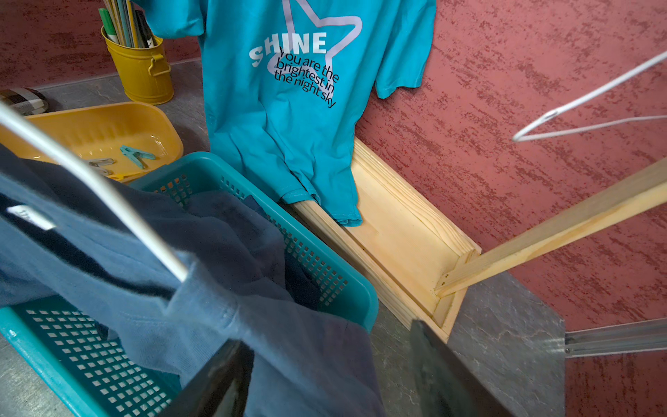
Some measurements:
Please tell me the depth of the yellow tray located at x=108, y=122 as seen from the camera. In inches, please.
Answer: 16.4 inches.
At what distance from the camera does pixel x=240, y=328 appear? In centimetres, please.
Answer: 10.4 centimetres.
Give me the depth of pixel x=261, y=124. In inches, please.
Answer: 19.3 inches.
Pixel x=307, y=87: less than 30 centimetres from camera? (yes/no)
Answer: No.
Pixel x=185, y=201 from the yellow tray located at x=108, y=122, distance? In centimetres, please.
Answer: 21.6 centimetres.
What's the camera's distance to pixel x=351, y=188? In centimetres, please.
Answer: 54.7 centimetres.
